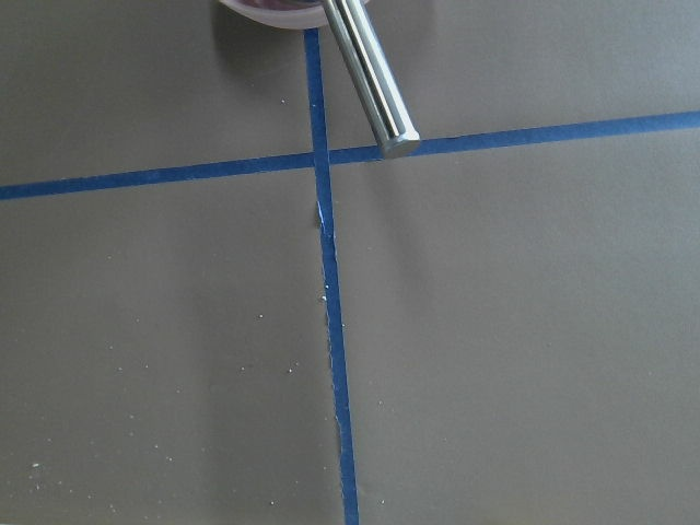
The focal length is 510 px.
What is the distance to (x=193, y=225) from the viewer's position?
0.354 metres

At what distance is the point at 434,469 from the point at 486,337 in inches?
3.81

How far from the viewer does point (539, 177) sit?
1.082ft

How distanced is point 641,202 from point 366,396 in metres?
0.219

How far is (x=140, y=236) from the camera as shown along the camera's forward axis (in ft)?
1.175

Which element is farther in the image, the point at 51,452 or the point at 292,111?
the point at 51,452

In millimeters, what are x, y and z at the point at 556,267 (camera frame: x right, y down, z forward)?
(134, 4, 330)

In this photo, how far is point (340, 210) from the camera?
1.127ft

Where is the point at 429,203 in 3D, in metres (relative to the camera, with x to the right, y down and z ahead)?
(0.052, -0.038, 0.337)

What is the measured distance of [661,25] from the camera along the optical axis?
0.320 metres

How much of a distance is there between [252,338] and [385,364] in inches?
3.71

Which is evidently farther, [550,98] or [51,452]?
[51,452]

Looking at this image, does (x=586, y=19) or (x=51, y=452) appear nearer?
(x=586, y=19)

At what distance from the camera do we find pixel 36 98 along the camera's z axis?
0.363 metres

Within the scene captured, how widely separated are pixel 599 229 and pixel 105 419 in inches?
14.45

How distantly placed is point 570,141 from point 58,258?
0.363 m

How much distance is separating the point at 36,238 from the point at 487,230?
12.58 inches

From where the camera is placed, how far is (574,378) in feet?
1.088

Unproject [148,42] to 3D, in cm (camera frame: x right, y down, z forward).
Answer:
(-14.2, -15.3, 35.3)

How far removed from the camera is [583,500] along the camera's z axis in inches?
13.12

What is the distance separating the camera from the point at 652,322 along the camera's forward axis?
32.6cm
